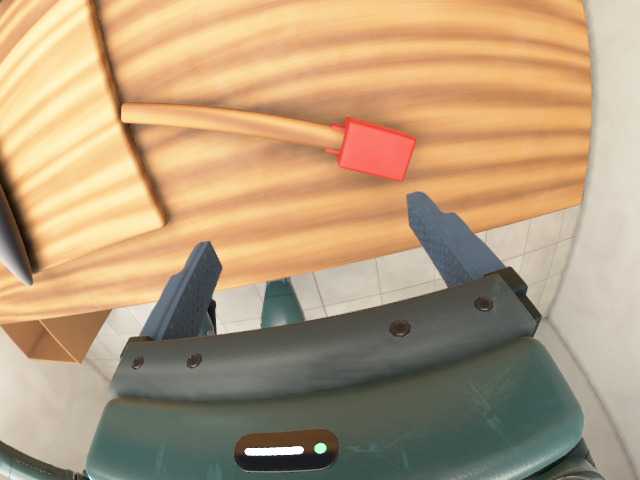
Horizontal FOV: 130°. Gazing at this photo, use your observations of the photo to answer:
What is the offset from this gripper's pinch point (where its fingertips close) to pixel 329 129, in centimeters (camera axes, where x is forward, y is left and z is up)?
(12.6, -1.6, 11.1)

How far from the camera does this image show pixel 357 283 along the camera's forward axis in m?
1.375

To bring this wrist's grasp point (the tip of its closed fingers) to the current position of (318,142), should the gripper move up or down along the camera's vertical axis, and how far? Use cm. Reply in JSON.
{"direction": "up", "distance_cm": 9.9}

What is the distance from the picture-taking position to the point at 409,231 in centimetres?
38.7

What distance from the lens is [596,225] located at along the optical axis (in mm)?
1084

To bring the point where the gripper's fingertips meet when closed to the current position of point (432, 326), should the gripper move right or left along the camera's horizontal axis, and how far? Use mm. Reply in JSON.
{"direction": "right", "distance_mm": 31}

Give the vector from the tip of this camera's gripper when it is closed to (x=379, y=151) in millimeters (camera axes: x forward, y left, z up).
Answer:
(125, -68, 87)

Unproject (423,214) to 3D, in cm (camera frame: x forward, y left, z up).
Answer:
(12.1, -4.7, 1.2)

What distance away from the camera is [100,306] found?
449 millimetres

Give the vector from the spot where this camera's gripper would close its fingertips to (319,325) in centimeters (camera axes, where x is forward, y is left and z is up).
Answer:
(-8.8, -0.6, -2.4)

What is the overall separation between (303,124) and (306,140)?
0.018 m

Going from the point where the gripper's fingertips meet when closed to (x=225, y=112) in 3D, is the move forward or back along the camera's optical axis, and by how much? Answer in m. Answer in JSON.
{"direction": "forward", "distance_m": 0.113}

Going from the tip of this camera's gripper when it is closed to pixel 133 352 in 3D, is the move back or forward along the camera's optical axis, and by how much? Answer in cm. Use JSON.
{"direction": "back", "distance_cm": 8.6}

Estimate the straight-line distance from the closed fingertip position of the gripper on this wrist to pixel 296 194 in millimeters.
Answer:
207

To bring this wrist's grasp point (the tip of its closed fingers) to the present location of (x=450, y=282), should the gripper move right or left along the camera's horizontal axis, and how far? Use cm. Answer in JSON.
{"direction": "right", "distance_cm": 5.8}

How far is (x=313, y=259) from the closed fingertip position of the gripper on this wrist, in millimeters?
254

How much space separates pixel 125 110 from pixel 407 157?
33.0 centimetres

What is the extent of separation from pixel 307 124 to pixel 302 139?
17 mm

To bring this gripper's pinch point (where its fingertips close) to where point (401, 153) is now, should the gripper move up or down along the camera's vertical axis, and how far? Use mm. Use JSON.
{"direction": "up", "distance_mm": 87}

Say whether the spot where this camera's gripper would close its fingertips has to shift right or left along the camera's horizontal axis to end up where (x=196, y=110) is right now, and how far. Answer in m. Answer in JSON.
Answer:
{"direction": "left", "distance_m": 0.127}
